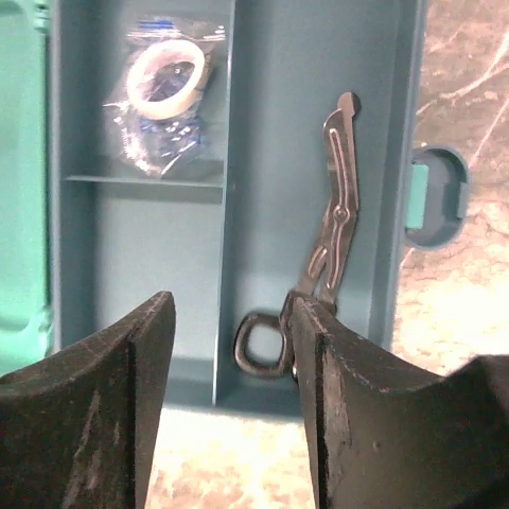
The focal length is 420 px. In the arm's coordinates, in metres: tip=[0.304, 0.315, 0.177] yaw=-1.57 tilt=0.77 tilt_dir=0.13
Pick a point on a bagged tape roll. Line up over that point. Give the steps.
Bagged tape roll: pixel (169, 80)
Spot straight below the gripper: (258, 270)
Offset right in the picture ≈ -0.039 m
Offset up in the picture ≈ 0.088 m
Picture right, in the arm's axes = (cos(yaw), sin(yaw)) = (cos(-1.57), sin(-1.57)) = (0.001, -1.000)
Picture up, in the arm's axes = (-sin(yaw), cos(yaw)) = (1.000, 0.001)
Move = offset right · picture right + offset up · picture up = -0.039 · (0.001, -1.000) + 0.088 · (1.000, 0.001) = (0.088, 0.039) m
New position = tip + move = (0.304, 0.315) + (0.088, 0.039) = (0.392, 0.354) m
Distance to move = √(0.088² + 0.039²) = 0.096 m
Lined up to begin with (within 0.02 m)? 0.096 ≥ 0.02, so no
